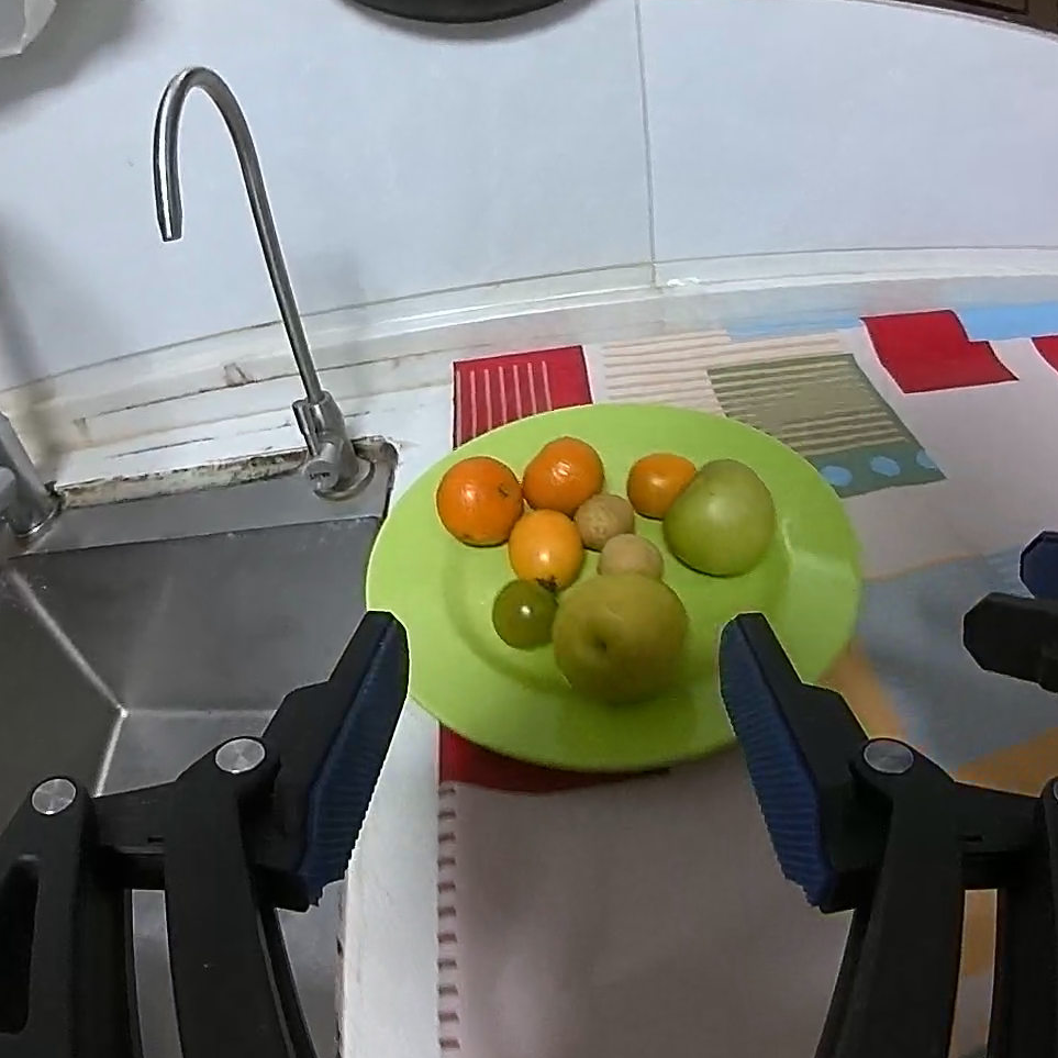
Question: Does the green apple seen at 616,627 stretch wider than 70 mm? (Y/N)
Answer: N

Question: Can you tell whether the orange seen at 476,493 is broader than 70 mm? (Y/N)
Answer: N

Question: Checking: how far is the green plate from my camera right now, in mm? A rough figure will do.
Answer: Around 242 mm

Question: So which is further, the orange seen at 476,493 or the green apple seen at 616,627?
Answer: The orange

